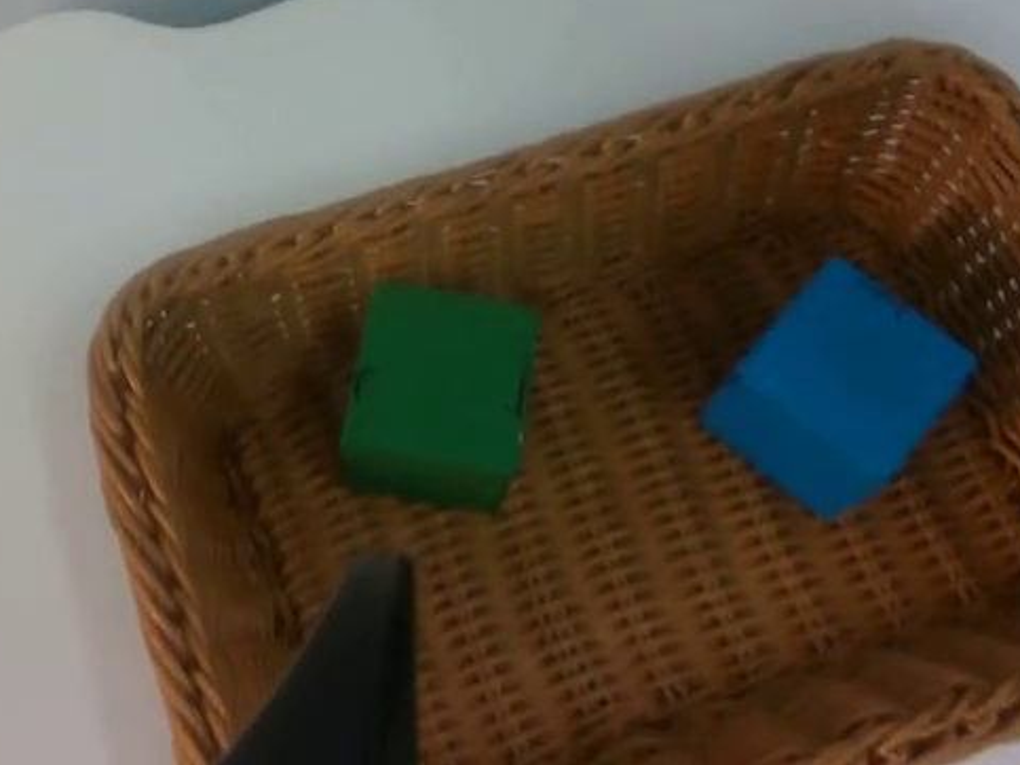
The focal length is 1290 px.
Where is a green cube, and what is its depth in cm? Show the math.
Position in the image: (440, 396)
Edge pixels: (354, 380), (524, 412)
Span in pixels = √((524 - 354)² + (412 - 380)²) = 173 px
True span ≈ 4.8 cm
Depth = focal length · true span / span in pixels = 1290 · 4.8 / 173 = 35.8 cm
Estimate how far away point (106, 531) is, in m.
0.401
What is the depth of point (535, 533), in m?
0.394
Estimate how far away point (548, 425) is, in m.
0.410
